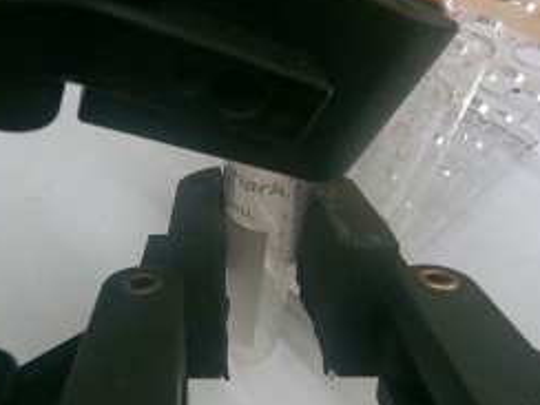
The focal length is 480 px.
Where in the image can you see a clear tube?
(255,282)

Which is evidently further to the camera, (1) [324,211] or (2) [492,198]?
(2) [492,198]

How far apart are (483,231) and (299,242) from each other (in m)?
0.158

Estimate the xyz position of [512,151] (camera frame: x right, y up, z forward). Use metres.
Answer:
(0.121, 0.025, 0.254)

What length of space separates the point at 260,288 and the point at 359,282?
3.1cm

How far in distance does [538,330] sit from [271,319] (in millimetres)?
136

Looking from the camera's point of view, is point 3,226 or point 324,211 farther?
point 3,226

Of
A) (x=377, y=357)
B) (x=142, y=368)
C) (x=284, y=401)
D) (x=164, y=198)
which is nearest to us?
(x=142, y=368)

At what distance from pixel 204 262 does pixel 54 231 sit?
0.536ft

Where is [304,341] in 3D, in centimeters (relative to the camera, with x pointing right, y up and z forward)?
(1.3, -5.5, 19.2)

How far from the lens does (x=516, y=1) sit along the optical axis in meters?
0.217

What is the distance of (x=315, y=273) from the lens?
9.2cm

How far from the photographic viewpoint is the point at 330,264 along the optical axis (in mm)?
84

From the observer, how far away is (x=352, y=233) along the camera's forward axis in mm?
80

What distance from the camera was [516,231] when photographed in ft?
0.757

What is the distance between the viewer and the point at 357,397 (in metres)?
0.180

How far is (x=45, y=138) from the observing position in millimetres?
248

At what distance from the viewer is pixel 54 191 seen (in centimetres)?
22.8
